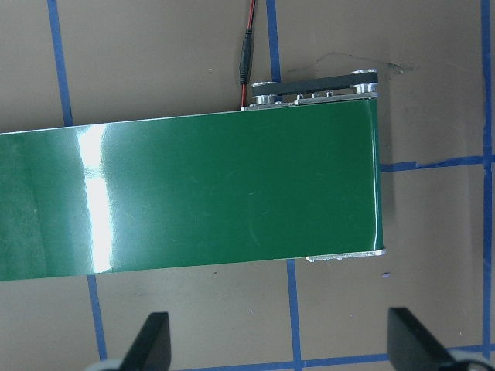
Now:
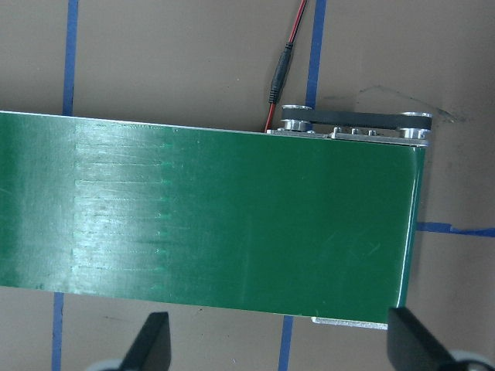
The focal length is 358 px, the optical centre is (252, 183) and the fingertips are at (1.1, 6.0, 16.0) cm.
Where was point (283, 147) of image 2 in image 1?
[256, 119]
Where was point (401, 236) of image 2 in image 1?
[369, 178]
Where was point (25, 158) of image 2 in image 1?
[36, 169]
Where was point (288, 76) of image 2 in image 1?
[252, 58]
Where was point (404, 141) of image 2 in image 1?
[357, 95]
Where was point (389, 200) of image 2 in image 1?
[354, 149]
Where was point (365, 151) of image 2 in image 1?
[326, 110]
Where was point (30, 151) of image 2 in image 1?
[40, 162]
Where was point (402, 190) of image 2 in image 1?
[363, 139]
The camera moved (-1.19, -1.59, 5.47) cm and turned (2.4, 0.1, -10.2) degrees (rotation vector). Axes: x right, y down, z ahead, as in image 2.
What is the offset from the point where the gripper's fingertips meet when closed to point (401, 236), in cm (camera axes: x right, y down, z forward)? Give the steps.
Same point in image 1: (369, 178)
Lens distortion: small
Corrected for the turn = (369, 178) rotated by (-2.4, -0.1, 10.2) degrees = (366, 214)
Parallax in x = 366 - 401 = -35 px
Pixels from centre = 366 - 252 = 114 px
Depth = (focal length · move right - pixels from centre · move ahead) / parallax = (358 · (-1.19) - 114 · 5.47) / (-35) = (-426.02 - 623.58) / (-35) = -1049.6 / (-35) = 30.0 cm
Right of the camera = (x - centre x) · depth / focal length = (401 - 252) · 30.0 / 358 = 12.5 cm
Down from the camera = (y - centre y) · depth / focal length = (236 - 183) · 30.0 / 358 = 4.4 cm
Offset = (right, down, depth) - fingertips = (12.5, 4.4, 30.0) - (1.1, 6.0, 16.0) = (11.4, -1.6, 14.0) cm
Between the fingers? no
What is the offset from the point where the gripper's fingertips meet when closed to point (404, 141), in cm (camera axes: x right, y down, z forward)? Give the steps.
Same point in image 1: (357, 95)
Lens distortion: small
Corrected for the turn = (357, 95) rotated by (-2.4, -0.1, 10.2) degrees = (368, 130)
Parallax in x = 368 - 404 = -36 px
Pixels from centre = 368 - 252 = 116 px
Depth = (focal length · move right - pixels from centre · move ahead) / parallax = (358 · (-1.19) - 116 · 5.47) / (-36) = (-426.02 - 634.52) / (-36) = -1060.54 / (-36) = 29.5 cm
Right of the camera = (x - centre x) · depth / focal length = (404 - 252) · 29.5 / 358 = 12.5 cm
Down from the camera = (y - centre y) · depth / focal length = (141 - 183) · 29.5 / 358 = -3.5 cm
Offset = (right, down, depth) - fingertips = (12.5, -3.5, 29.5) - (1.1, 6.0, 16.0) = (11.4, -9.5, 13.5) cm
Between the fingers? no
